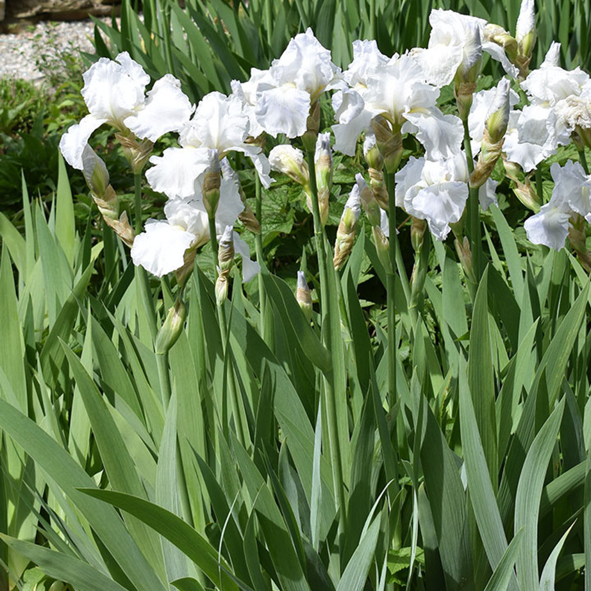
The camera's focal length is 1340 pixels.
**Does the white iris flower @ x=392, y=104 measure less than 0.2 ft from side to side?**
nope

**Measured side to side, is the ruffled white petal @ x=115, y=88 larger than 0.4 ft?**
nope

